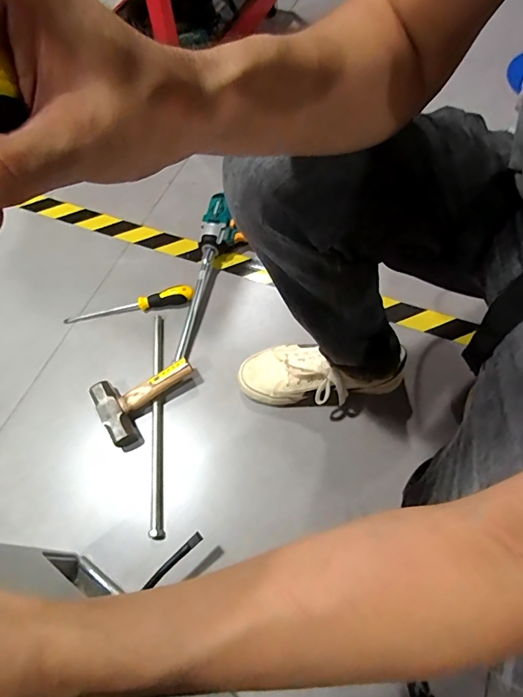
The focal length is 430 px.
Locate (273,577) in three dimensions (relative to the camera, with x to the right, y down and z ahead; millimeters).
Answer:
(6, 117, 222)

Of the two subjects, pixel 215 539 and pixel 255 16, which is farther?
pixel 255 16

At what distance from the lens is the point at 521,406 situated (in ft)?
1.295

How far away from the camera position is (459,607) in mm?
198

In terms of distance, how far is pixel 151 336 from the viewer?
2.585 ft

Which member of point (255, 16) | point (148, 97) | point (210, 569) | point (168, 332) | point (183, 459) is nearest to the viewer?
point (148, 97)

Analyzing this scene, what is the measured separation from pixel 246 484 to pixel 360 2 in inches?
23.27

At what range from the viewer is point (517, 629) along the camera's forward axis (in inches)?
7.72

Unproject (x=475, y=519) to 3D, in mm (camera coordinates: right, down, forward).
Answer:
(113, 90, 228)

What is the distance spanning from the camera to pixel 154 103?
0.513 ft

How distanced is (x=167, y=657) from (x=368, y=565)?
0.340ft

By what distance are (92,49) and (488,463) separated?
16.43 inches

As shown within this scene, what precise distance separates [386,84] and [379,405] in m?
0.507

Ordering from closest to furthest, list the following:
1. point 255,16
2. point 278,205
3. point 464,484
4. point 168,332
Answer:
point 278,205, point 464,484, point 168,332, point 255,16

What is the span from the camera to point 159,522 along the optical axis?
25.01 inches

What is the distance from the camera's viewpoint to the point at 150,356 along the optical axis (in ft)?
2.542

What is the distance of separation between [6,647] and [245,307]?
2.180ft

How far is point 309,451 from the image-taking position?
27.00 inches

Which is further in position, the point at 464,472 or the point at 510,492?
the point at 464,472

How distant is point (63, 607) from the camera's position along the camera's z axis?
0.686 ft

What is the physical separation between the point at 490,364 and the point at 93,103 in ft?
1.354

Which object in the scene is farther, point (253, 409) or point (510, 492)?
point (253, 409)

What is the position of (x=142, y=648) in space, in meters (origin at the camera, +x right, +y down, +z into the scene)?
(-0.054, 0.135, 0.195)
